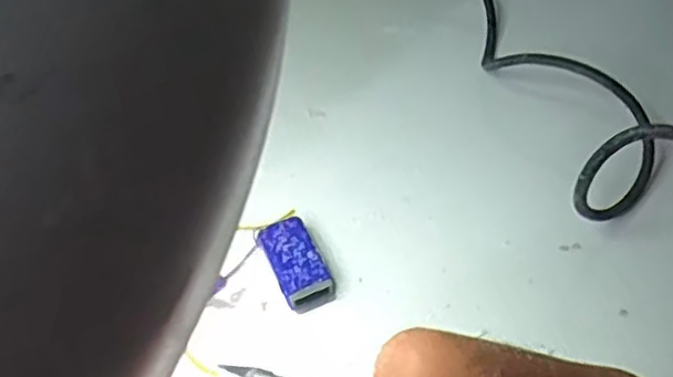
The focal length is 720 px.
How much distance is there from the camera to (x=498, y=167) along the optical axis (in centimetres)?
37.1

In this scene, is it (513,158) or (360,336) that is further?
(513,158)

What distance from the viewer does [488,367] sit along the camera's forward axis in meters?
0.100

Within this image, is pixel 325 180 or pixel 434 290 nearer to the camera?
pixel 434 290

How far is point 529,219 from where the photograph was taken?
0.347 m

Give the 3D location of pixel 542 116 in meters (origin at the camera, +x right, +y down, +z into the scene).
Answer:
(0.109, -0.038, 0.382)

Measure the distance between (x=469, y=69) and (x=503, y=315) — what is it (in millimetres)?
161

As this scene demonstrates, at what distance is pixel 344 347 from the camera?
12.33 inches

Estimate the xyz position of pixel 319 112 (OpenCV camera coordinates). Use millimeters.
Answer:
(-10, -44, 417)

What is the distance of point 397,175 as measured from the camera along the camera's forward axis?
0.377m

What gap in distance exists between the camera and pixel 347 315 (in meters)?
0.324

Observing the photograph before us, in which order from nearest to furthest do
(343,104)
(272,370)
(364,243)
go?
(272,370) → (364,243) → (343,104)

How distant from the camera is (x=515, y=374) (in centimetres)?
10.1

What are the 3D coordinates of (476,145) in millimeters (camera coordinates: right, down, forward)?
(74, -23, 382)

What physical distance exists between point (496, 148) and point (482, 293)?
8.9 centimetres

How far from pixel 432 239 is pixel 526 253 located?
44mm

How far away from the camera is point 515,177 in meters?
0.364

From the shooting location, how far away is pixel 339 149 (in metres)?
0.392

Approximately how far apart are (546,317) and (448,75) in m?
0.162

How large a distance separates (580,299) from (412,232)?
8.3cm

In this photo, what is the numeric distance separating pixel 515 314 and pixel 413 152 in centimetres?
10.9

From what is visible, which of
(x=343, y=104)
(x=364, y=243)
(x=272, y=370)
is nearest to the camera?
(x=272, y=370)

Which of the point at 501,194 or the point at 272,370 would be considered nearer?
the point at 272,370
